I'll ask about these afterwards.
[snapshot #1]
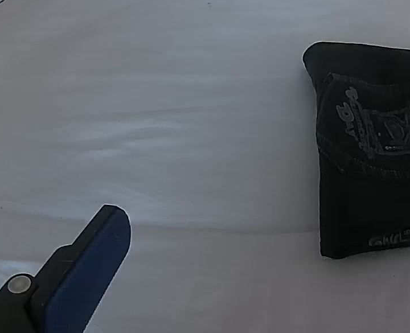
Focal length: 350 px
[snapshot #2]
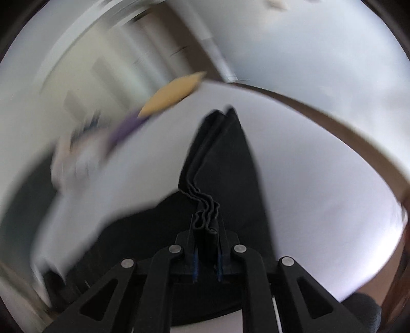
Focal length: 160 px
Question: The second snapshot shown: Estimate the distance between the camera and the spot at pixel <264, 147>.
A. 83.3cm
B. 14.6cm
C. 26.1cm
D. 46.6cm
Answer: C

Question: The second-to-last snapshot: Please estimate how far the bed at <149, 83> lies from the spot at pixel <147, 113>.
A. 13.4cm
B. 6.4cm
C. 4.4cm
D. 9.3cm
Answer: B

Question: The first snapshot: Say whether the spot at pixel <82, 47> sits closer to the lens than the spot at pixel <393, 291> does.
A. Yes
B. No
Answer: B

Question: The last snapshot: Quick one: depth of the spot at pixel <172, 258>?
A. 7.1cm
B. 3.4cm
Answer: A

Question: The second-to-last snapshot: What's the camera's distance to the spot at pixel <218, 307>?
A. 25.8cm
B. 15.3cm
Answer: A

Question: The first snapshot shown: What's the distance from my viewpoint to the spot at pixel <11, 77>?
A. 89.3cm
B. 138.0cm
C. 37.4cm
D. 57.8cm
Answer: D

